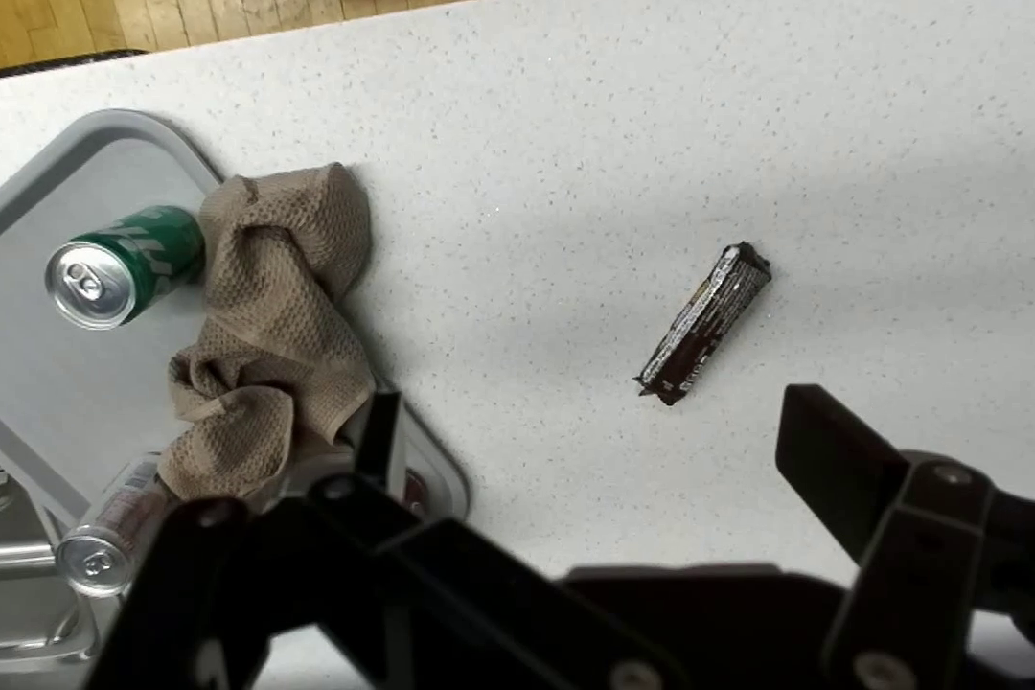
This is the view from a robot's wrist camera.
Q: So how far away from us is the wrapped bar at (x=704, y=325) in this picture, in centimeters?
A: 48.1 centimeters
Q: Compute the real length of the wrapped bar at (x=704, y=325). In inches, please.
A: 4.8 inches
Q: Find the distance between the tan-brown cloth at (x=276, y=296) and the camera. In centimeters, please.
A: 45.2 centimeters
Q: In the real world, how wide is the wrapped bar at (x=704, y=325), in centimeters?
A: 3.3 centimeters
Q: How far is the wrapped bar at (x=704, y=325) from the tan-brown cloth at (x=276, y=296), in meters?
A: 0.289 meters
